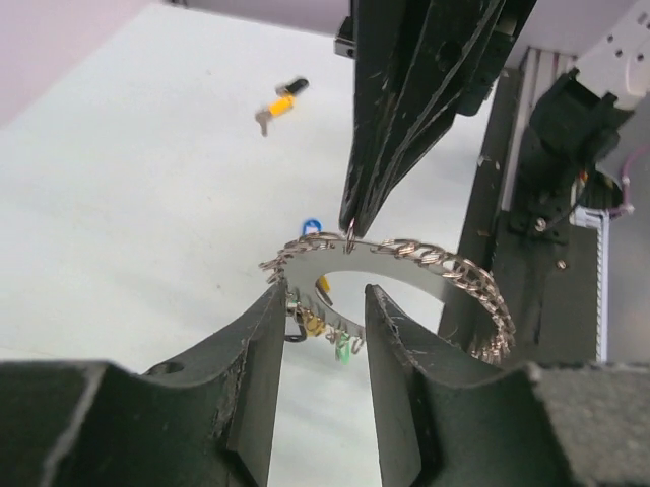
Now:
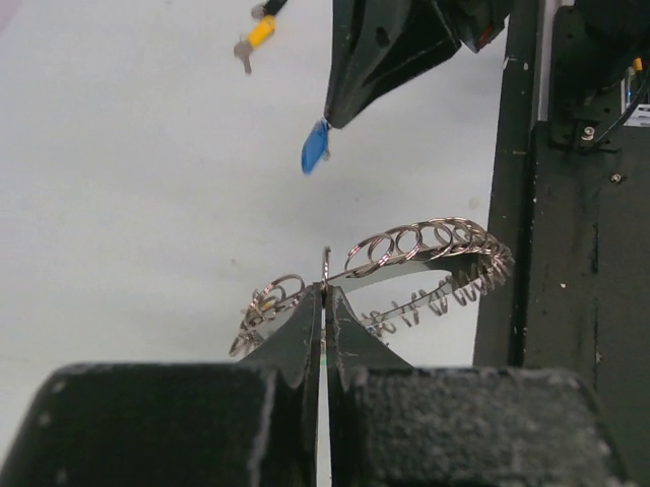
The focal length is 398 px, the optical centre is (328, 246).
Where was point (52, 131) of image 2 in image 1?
[86, 155]
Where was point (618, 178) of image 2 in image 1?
[563, 265]
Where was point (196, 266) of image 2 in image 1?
[185, 286]
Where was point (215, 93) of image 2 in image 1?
[233, 147]
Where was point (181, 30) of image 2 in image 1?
[215, 95]
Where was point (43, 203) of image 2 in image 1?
[62, 212]
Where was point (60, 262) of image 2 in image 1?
[64, 264]
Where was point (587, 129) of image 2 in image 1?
[539, 220]
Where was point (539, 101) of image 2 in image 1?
[504, 195]
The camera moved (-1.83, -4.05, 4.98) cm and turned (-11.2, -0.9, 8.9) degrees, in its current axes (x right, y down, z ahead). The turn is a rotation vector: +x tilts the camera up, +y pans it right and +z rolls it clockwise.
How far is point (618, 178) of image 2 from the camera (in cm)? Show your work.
In image 1: (563, 265)
Lens distortion: small
Without the rotation = (563, 265) rotated by (11.2, 0.9, -8.9) degrees = (570, 148)
Disparity in x = 570 - 618 = -48 px
Pixels from centre = 570 - 328 = 242 px
Depth = (focal length * move right - pixels from centre * move ahead) / disparity = (398 * (-1.83) - 242 * 4.98) / (-48) = (-728.34 - 1205.16) / (-48) = -1933.5 / (-48) = 40.3 cm
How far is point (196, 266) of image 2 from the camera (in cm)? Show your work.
In image 1: (185, 286)
Lens distortion: small
Without the rotation = (185, 286) rotated by (11.2, 0.9, -8.9) degrees = (195, 229)
Disparity in y = 229 - 266 = -37 px
Pixels from centre = 229 - 246 = -17 px
Depth = (focal length * move down - pixels from centre * move ahead) / disparity = (398 * (-4.05) - (-17) * 4.98) / (-37) = (-1611.9 - (-84.66)) / (-37) = -1527.24 / (-37) = 41.3 cm
